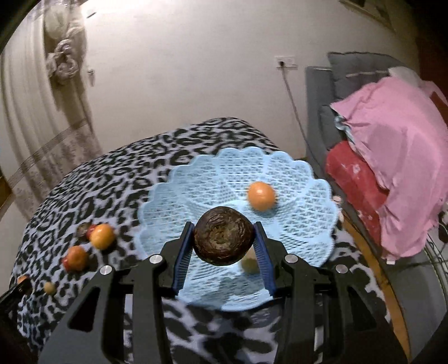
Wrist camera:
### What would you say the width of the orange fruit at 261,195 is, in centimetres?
3.7 cm

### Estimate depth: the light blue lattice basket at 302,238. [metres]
0.164 m

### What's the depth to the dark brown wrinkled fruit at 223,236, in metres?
0.103 m

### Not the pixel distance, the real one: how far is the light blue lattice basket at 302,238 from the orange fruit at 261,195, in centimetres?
7.4 cm

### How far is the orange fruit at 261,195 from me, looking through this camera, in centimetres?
20.9 cm

